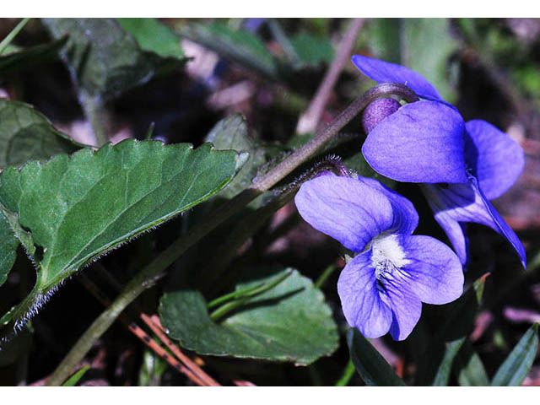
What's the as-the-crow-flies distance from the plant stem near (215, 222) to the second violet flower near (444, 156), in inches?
Roughly 1.4in.

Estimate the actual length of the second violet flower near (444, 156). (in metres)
0.041m.

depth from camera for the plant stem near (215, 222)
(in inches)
Roughly 6.0in.

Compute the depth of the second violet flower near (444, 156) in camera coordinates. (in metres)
Close to 0.145m.

